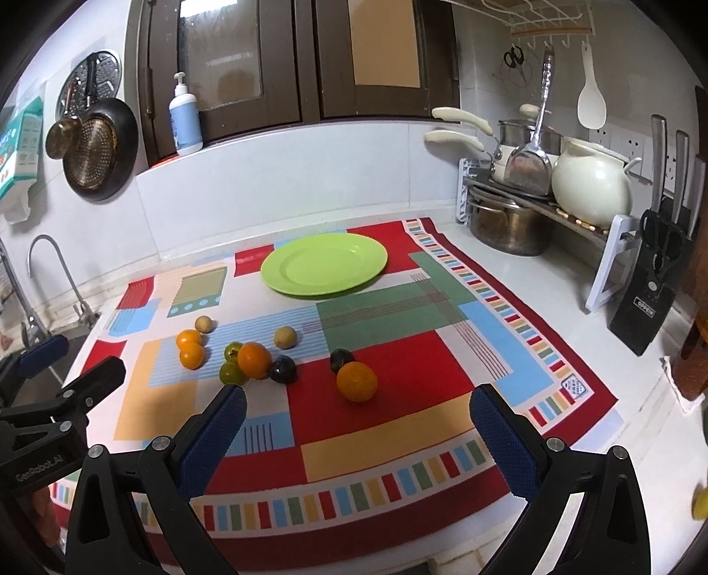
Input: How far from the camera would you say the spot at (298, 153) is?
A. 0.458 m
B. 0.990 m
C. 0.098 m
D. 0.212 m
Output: A. 0.458 m
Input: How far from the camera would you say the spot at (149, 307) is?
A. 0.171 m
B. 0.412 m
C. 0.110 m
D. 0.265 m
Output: B. 0.412 m
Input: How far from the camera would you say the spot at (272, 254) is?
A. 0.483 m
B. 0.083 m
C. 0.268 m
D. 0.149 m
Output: A. 0.483 m
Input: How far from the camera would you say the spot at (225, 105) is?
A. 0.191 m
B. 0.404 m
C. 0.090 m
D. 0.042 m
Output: B. 0.404 m
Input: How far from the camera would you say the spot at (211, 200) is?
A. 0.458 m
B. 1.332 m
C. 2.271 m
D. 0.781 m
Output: A. 0.458 m
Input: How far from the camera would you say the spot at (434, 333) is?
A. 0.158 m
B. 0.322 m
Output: B. 0.322 m
